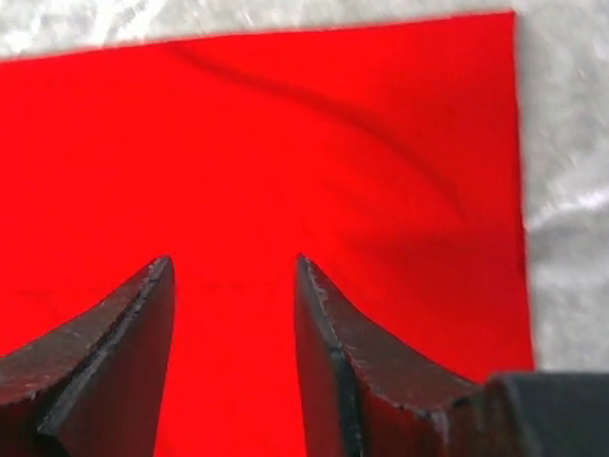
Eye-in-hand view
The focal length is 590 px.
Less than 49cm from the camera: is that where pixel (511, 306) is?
yes

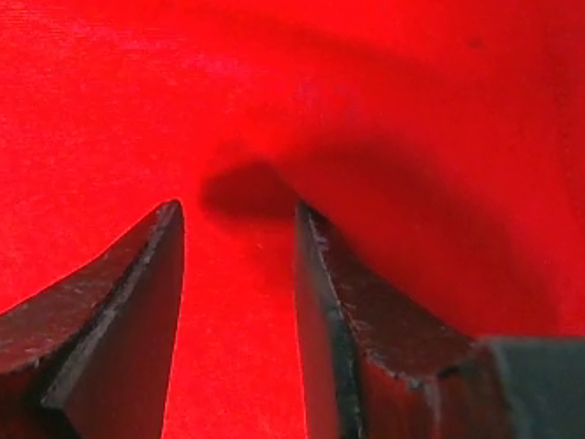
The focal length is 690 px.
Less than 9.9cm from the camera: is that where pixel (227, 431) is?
no

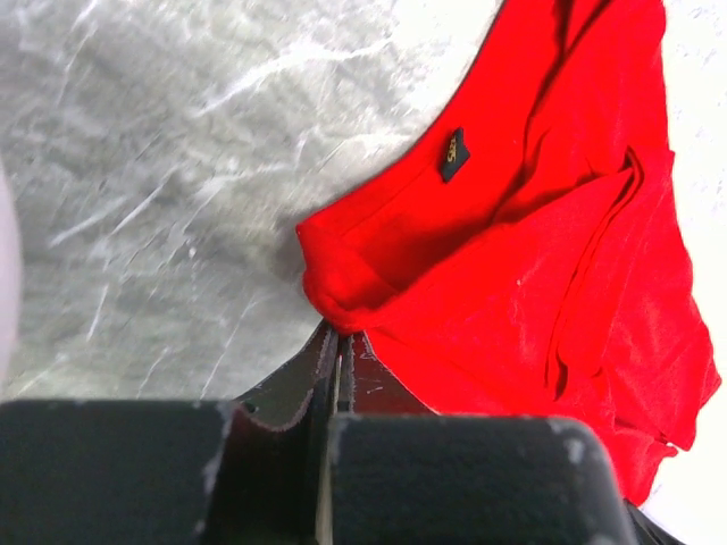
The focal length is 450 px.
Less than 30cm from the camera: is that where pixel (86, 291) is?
yes

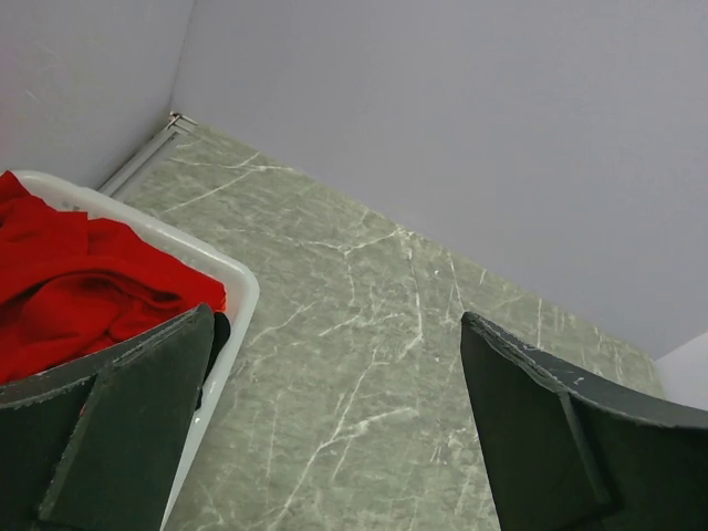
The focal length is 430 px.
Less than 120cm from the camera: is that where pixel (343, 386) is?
yes

